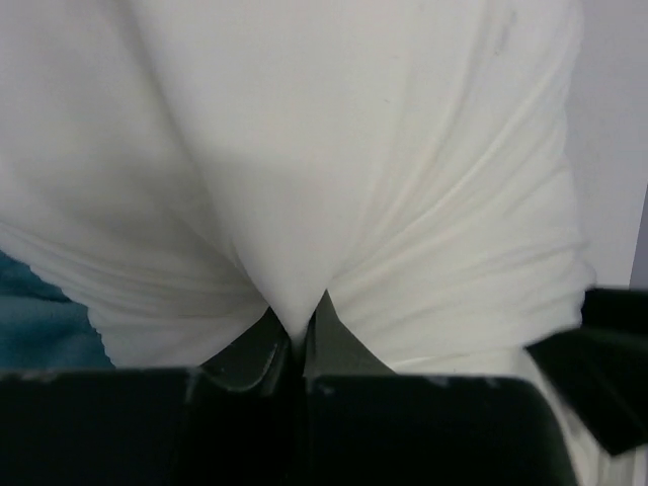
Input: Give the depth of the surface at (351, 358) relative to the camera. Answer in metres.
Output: Looks like 0.082m.
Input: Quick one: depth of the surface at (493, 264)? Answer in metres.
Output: I'd say 0.243m.
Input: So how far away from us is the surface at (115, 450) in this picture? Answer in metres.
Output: 0.030m.
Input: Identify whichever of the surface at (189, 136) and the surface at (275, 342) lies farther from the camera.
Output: The surface at (189, 136) is further.
